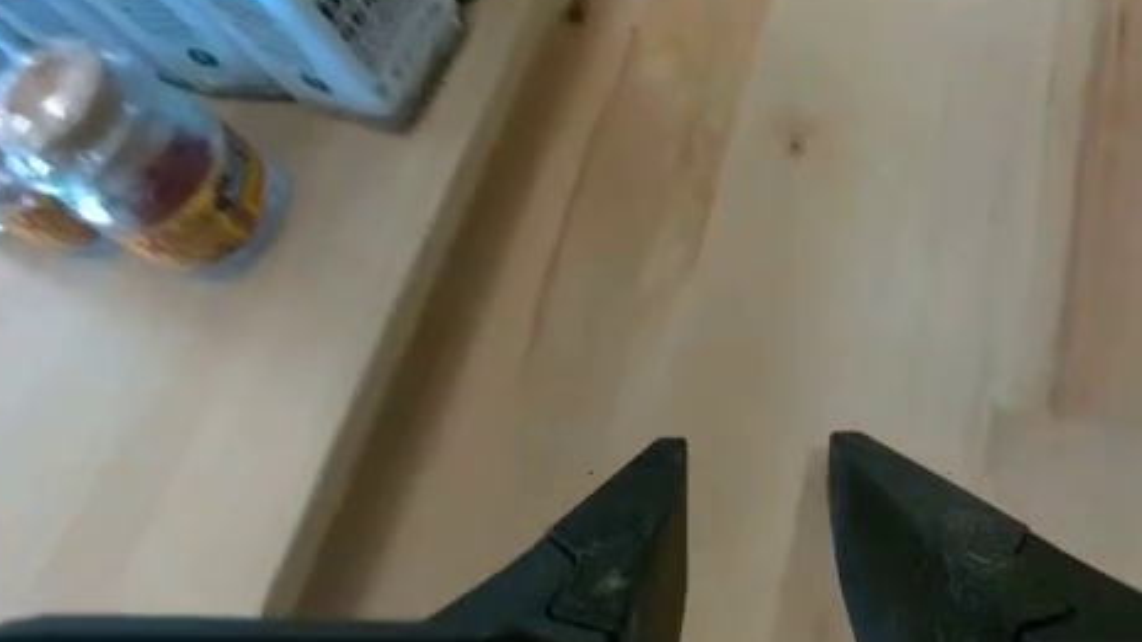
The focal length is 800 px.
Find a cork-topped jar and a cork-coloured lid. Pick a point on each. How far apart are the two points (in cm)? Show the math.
Cork-topped jar: at (111, 141), depth ≈ 18.1 cm
Cork-coloured lid: at (50, 114), depth ≈ 17.3 cm
Offset in the image plane ≈ 0.9 cm
Depth offset = 18.1 - 17.3 = 0.8 cm
Straight-line distance = √(offset in the image plane² + depth offset²) = √(0.9² + 0.8²) = 1.2 cm
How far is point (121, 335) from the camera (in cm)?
22.1
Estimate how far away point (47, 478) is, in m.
0.209
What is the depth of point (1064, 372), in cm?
20.5
